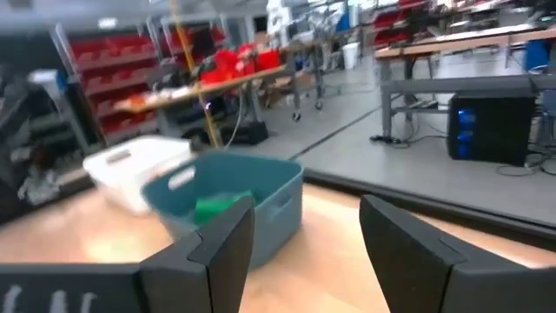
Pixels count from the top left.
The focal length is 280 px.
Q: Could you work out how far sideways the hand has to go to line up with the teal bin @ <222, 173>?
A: 0.104 m to the left
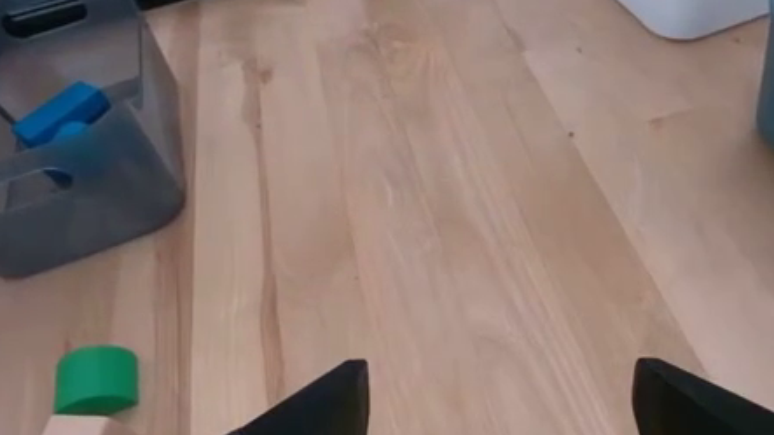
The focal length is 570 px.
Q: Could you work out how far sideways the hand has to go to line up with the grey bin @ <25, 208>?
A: 0.235 m to the left
